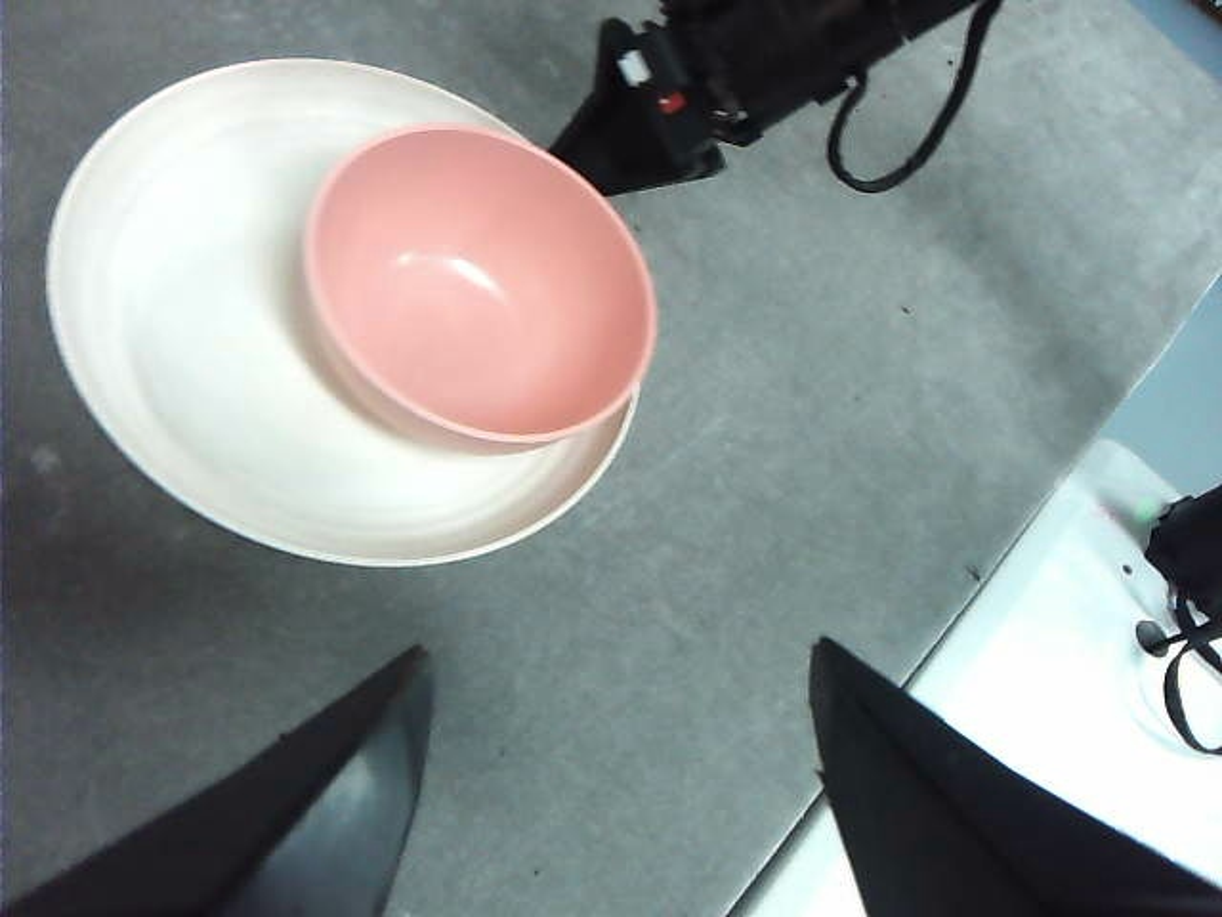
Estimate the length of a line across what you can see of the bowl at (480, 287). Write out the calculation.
Physical size ≈ 12.6 cm
Edge pixels: (330, 180), (628, 393)
Size in pixels = sqrt((628 - 330)^2 + (393 - 180)^2) = 366 px
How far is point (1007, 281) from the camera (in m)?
0.549
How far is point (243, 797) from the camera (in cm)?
8.2
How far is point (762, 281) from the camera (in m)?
0.477
